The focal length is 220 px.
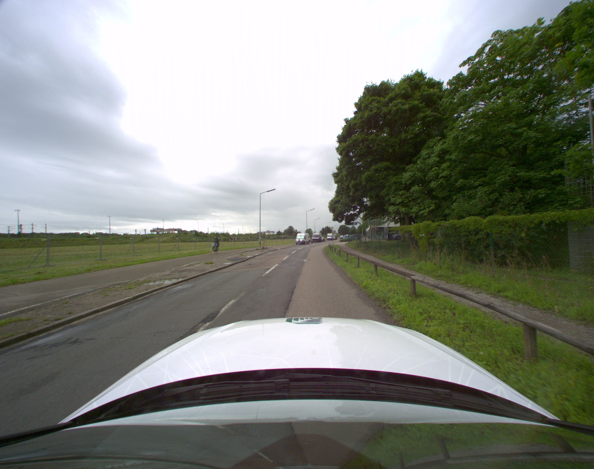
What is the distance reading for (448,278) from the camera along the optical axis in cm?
683

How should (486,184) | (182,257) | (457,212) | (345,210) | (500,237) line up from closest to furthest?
(500,237)
(457,212)
(486,184)
(182,257)
(345,210)

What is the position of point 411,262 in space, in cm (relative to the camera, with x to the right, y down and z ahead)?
(506, 132, 1015)

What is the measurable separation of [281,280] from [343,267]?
11.4 ft

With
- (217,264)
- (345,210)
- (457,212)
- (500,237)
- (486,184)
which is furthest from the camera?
(345,210)

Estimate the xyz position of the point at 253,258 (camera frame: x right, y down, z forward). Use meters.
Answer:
(-4.14, 2.17, 19.22)

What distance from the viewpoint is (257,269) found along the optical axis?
1115 centimetres

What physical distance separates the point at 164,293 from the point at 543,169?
14.6m

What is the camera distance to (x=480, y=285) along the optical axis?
224 inches

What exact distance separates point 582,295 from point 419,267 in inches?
174

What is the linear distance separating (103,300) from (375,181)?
16.1m

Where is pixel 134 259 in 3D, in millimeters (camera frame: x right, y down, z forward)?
(-12969, 2000, 17339)

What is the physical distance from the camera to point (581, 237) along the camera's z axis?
370 inches

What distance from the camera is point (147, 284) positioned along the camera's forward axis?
8603 mm

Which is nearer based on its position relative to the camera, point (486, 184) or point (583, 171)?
point (583, 171)

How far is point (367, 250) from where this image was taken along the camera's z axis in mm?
19017

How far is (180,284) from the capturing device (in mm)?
8283

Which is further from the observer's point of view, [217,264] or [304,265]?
[217,264]

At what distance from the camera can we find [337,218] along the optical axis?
2552cm

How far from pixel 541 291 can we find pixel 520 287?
1.00ft

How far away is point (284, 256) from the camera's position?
17.9 m

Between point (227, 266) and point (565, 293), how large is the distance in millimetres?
13795

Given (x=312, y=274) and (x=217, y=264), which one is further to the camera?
(x=217, y=264)
